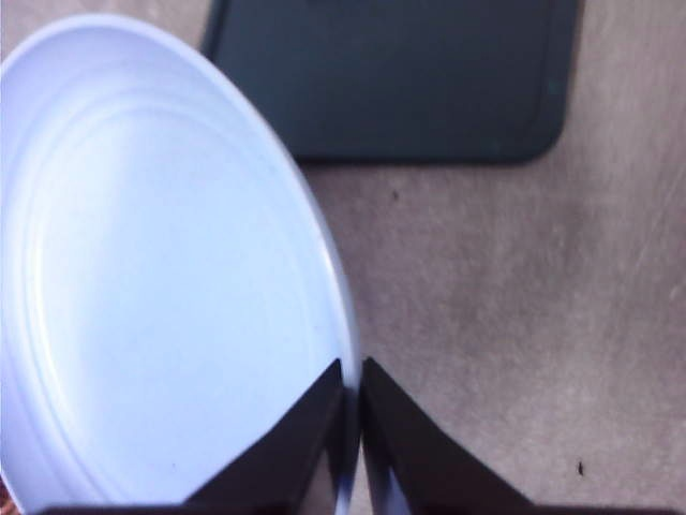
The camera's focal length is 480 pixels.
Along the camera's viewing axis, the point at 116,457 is 194 mm out.
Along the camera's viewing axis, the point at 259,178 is 138 mm out.
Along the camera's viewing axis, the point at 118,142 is 168 mm out.
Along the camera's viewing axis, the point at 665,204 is 227 mm out.
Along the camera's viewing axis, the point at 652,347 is 216 mm out.
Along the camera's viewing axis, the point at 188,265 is 164 mm out.
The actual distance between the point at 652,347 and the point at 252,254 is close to 181 mm.
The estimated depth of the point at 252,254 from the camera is 148 mm.
